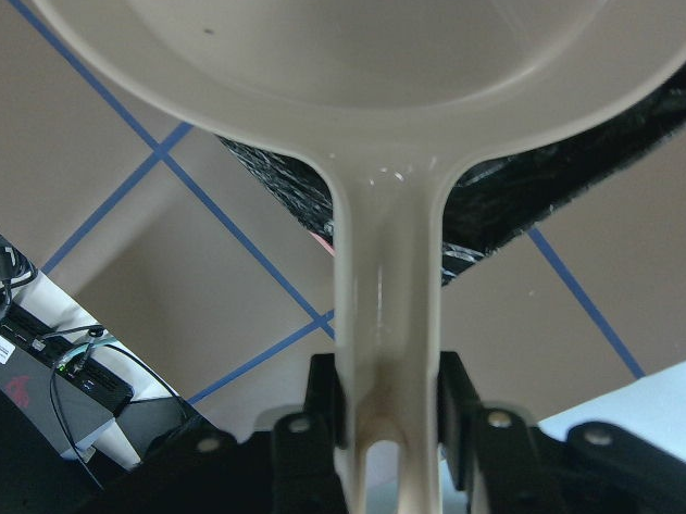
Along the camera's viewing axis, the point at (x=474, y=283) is 50.0 cm out.
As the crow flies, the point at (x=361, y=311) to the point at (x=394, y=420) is 3.4 cm.
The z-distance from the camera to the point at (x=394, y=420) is 15.0 cm.
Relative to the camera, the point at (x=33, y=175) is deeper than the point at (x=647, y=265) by 8.0 cm.
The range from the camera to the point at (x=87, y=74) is 47.4 cm.
